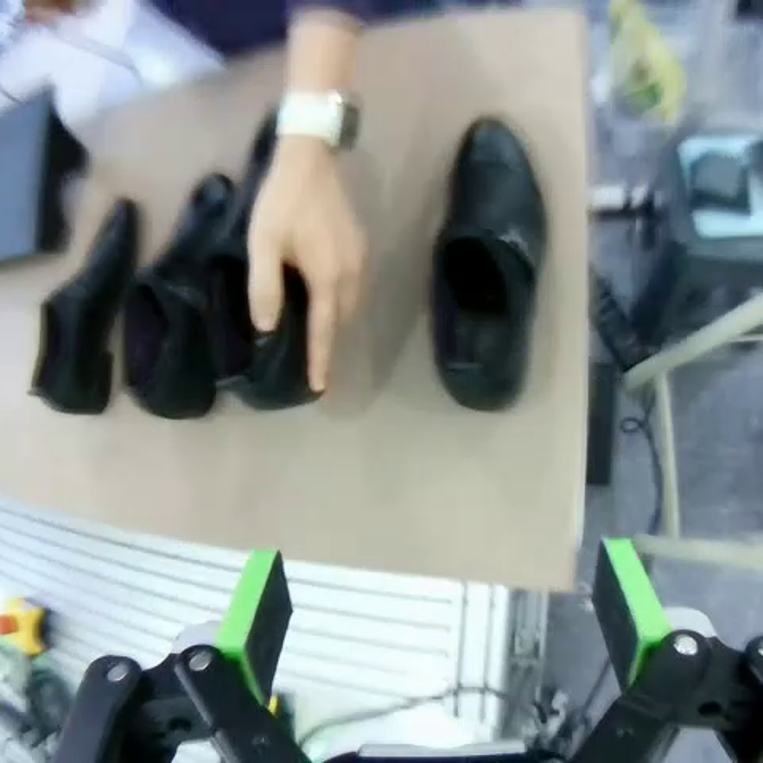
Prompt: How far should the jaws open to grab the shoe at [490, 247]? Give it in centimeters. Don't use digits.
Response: eight centimetres

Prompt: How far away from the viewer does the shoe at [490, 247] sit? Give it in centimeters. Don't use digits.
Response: forty-two centimetres

